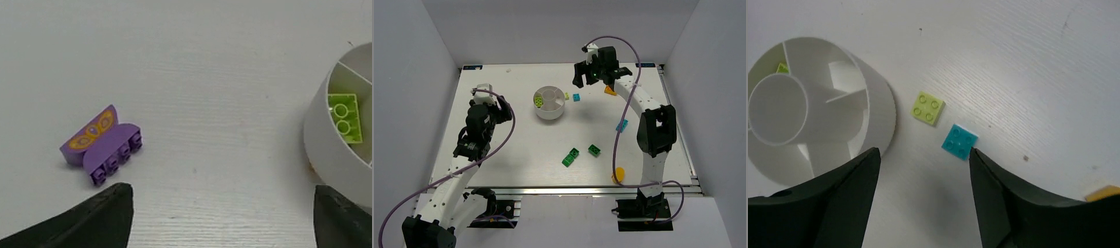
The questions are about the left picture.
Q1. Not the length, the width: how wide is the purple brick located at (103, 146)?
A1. About 5.6 centimeters

